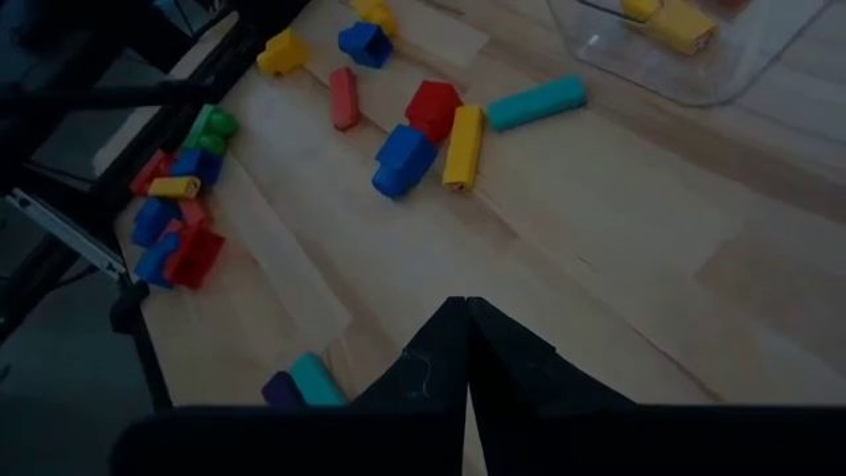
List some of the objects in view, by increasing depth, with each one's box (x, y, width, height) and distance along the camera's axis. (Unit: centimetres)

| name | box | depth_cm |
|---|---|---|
| clear plastic container | [547, 0, 283, 106] | 30.1 |
| yellow block | [640, 0, 76, 56] | 30.9 |
| blue plastic block | [289, 353, 57, 53] | 33.4 |
| blue plastic block | [486, 75, 101, 56] | 33.4 |
| yellow block | [442, 104, 42, 86] | 35.4 |
| blue plastic block | [371, 124, 67, 74] | 35.9 |
| red block | [406, 81, 57, 63] | 36.6 |
| red block | [329, 67, 32, 64] | 43.9 |
| blue plastic block | [338, 21, 55, 48] | 44.1 |
| red block | [164, 225, 61, 65] | 45.3 |
| blue plastic block | [135, 233, 45, 55] | 45.7 |
| red block | [178, 198, 34, 28] | 48.7 |
| yellow block | [148, 177, 53, 23] | 49.1 |
| blue plastic block | [131, 197, 49, 50] | 49.4 |
| blue plastic block | [169, 148, 54, 41] | 50.9 |
| yellow block | [256, 29, 52, 46] | 51.8 |
| green block | [182, 104, 57, 51] | 52.2 |
| red block | [130, 149, 46, 47] | 53.6 |

